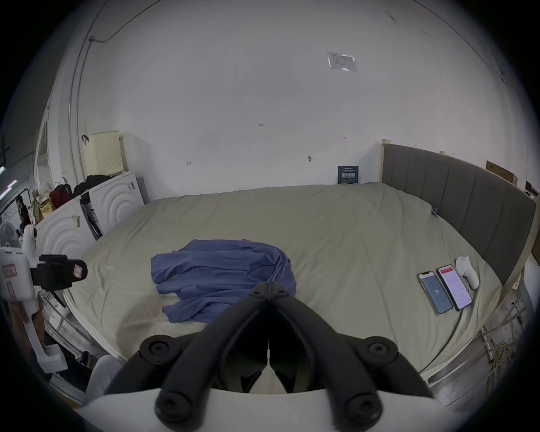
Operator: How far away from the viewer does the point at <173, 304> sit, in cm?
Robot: It's about 30.1 cm away.
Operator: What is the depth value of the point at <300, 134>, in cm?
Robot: Around 104.1 cm.
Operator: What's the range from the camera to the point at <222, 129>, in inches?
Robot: Estimated at 41.7 in.
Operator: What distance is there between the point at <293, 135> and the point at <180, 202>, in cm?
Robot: Around 96.2 cm.
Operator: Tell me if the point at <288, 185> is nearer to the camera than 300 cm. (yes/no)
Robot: yes
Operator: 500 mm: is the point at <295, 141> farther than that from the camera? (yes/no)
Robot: yes
